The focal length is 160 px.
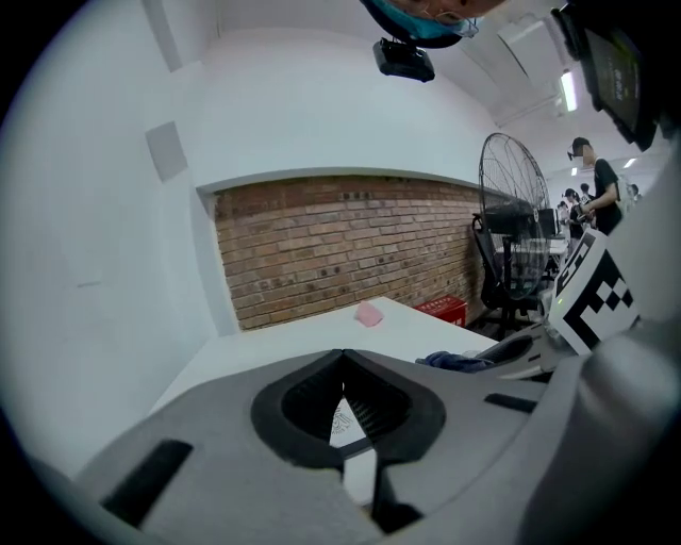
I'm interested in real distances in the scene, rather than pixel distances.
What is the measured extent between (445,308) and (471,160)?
1.48 m

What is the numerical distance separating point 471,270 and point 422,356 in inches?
59.63

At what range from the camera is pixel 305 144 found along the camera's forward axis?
2.127 ft

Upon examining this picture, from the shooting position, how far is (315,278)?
0.87 metres

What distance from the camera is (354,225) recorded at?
0.92 meters

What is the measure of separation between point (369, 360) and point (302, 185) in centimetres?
93.4

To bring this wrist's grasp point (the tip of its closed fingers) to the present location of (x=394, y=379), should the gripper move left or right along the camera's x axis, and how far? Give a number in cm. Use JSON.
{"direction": "right", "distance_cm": 1.7}

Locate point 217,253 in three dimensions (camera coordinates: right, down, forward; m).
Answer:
(-0.625, -0.097, 0.686)

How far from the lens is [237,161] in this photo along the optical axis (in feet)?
1.84

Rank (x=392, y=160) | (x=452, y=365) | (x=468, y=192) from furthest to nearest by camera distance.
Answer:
(x=468, y=192)
(x=392, y=160)
(x=452, y=365)

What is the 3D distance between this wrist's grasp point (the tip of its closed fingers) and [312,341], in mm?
393

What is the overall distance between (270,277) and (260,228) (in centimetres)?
26.2

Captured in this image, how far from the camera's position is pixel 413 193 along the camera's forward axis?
1.05m

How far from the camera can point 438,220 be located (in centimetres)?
114.4

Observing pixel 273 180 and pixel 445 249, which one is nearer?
pixel 273 180

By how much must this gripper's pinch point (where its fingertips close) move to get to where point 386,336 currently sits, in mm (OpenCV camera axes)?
(115, 122, 304)

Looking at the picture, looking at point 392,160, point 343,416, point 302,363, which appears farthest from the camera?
point 392,160

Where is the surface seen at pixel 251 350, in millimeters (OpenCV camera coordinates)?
(-283, 244, 435)

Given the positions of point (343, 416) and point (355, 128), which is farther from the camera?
point (355, 128)

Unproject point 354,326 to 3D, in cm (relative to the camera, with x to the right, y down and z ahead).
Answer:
(4.3, 17.6, 51.2)

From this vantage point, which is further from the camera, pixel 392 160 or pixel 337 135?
pixel 392 160

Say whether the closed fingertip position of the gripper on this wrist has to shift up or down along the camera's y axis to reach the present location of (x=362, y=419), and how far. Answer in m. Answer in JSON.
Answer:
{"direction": "down", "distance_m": 0.040}

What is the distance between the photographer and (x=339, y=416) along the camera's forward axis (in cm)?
19.6

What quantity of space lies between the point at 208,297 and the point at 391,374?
2.452 feet

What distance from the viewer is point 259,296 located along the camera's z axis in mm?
779

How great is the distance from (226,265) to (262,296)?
248 millimetres

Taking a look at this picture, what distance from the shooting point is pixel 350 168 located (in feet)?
2.48
